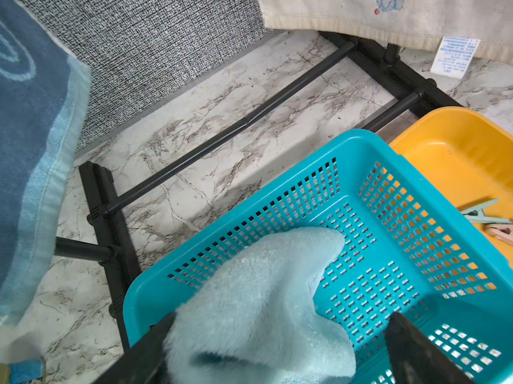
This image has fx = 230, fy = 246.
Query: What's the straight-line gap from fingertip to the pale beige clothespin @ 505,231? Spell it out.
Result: Thirty-seven centimetres.
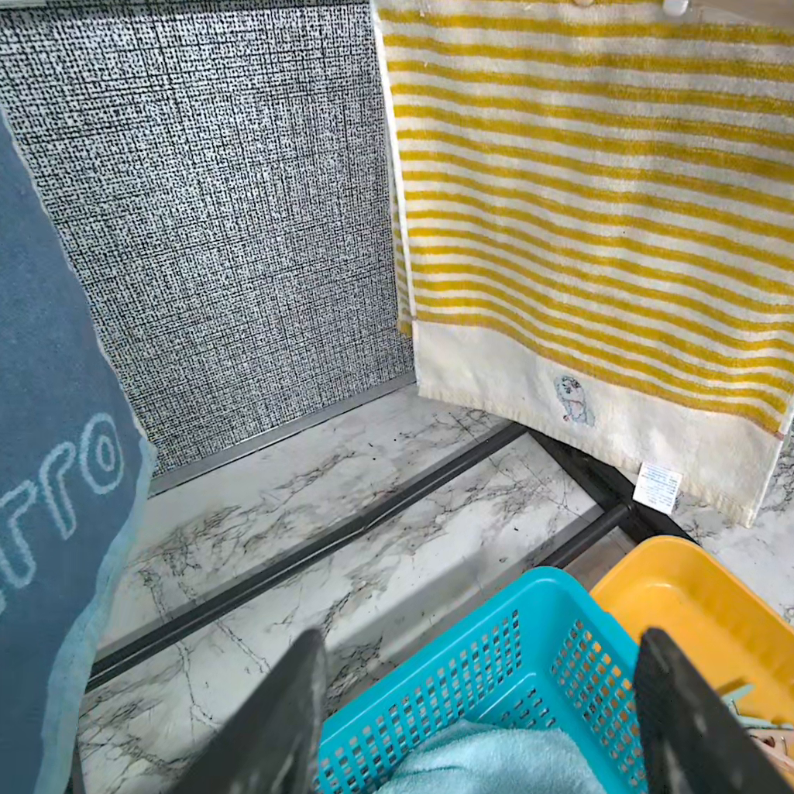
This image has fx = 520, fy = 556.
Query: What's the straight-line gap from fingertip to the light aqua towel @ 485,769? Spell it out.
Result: Thirty-eight centimetres.
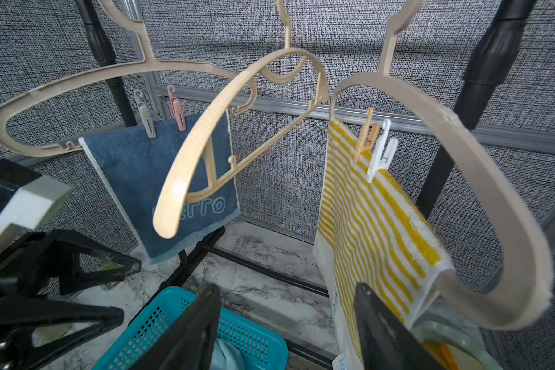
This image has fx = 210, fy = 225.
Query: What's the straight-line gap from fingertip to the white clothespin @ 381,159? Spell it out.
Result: Twenty-one centimetres.
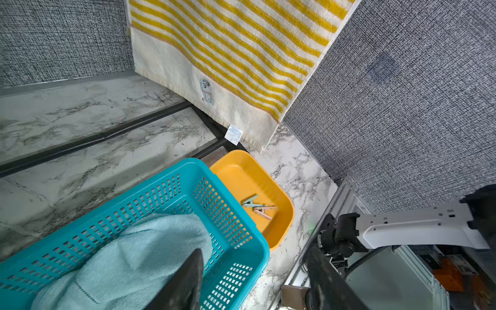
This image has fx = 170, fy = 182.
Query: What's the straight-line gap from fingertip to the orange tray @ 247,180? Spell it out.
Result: Forty-three centimetres.
